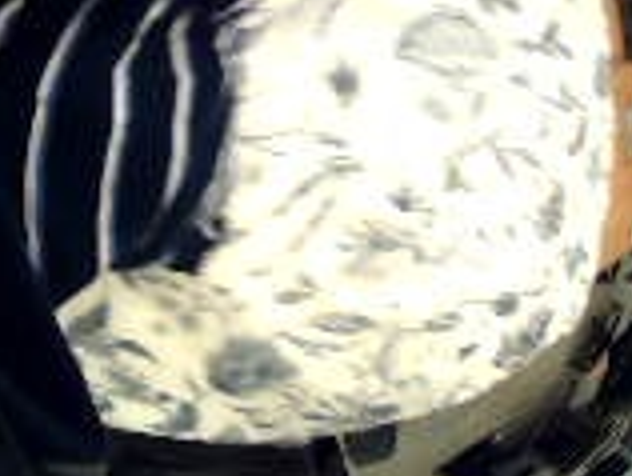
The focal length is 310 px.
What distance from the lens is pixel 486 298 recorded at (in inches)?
8.84

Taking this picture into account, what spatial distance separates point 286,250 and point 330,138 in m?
0.079

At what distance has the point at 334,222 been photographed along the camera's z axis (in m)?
0.205

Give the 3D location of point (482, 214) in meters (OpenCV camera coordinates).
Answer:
(0.117, -0.010, 0.209)

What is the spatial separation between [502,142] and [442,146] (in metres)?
0.049

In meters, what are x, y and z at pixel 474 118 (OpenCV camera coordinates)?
(0.113, -0.076, 0.191)

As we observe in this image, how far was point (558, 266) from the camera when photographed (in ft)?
0.728

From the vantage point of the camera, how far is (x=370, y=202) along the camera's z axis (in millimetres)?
203

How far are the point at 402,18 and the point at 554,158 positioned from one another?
0.161 metres

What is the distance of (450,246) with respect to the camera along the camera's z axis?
213 mm

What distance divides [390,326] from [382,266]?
0.046 meters

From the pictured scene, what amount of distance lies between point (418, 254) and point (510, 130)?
0.112 m

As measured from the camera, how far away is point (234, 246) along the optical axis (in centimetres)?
20.9

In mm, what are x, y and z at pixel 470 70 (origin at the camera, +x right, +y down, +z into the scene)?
(113, -111, 183)

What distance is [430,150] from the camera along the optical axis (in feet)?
0.643

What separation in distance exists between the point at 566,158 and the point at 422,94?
13.5 cm

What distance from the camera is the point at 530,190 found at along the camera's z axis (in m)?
0.206

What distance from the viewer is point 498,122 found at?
0.192 meters
